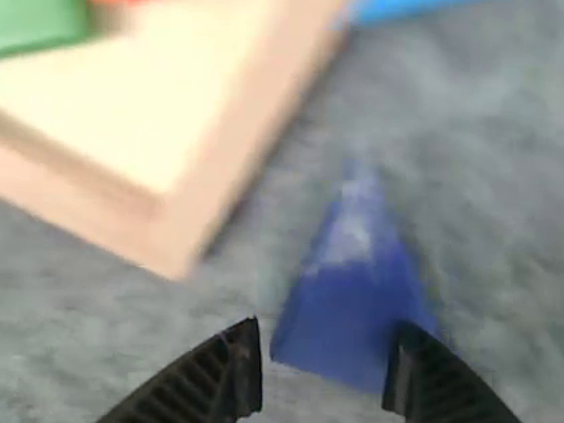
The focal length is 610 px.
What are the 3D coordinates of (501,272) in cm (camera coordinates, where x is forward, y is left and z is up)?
(12.2, -4.4, -1.2)

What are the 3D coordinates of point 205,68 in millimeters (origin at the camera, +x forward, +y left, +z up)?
(102, 13, 24)

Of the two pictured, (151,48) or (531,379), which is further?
(531,379)

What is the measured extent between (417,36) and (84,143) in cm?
6.0

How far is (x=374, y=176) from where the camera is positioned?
0.114m

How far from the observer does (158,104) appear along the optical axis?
0.104 metres

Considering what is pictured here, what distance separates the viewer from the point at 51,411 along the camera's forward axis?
0.445 feet

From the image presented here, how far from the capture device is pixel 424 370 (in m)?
0.107

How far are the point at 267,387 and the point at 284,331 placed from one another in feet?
0.064

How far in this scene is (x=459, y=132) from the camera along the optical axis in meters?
0.111

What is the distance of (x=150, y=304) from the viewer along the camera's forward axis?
12.5 cm

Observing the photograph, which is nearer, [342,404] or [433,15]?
[433,15]

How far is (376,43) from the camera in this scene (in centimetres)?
10.6

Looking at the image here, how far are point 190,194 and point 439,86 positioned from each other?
4.8 cm

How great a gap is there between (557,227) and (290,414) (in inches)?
2.74

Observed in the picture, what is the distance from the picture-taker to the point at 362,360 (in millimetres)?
121

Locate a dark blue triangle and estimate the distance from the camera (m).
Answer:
[346,286], 0.116 m
